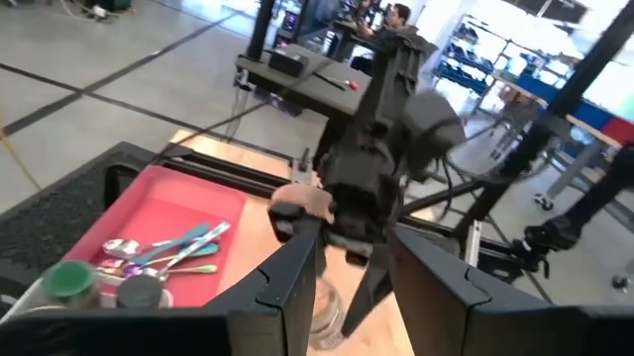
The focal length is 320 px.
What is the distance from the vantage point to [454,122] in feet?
1.00

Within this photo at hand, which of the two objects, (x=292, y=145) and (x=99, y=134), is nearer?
(x=99, y=134)

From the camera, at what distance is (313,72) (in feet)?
3.84

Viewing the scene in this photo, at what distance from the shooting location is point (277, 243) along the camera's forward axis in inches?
24.71

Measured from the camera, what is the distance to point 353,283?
613 millimetres

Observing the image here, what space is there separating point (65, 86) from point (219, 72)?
1548 mm

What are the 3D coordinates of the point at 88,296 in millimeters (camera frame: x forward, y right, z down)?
(333, -242, 120)

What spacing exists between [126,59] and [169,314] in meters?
3.71

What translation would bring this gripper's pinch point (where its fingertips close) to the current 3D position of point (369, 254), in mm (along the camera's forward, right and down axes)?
(192, 36, 50)

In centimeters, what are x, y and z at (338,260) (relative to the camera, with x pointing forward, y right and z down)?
(64.8, 3.8, 16.0)

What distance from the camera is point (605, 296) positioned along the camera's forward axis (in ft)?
8.70

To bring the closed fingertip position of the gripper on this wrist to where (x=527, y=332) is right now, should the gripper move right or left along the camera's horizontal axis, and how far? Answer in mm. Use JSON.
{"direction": "right", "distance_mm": 19}

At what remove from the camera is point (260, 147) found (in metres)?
2.66

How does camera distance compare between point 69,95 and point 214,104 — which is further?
point 214,104

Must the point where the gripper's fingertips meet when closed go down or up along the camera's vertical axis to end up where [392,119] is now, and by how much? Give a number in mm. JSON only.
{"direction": "up", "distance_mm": 95}

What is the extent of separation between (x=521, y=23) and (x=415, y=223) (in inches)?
194.86

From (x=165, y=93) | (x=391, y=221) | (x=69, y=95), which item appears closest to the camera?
(x=391, y=221)

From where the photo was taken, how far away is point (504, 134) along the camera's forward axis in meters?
4.62

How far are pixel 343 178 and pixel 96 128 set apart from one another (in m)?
2.37

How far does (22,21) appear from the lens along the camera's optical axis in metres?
2.92

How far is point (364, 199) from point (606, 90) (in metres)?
5.31

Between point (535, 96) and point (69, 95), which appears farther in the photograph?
point (535, 96)

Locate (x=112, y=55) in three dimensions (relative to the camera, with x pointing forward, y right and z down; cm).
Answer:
(301.4, -196.5, -119.3)

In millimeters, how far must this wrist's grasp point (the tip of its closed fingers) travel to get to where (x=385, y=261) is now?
171

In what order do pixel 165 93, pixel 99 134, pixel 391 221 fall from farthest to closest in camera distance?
1. pixel 165 93
2. pixel 99 134
3. pixel 391 221

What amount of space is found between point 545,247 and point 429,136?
0.79 metres

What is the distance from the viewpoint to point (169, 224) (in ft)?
1.85
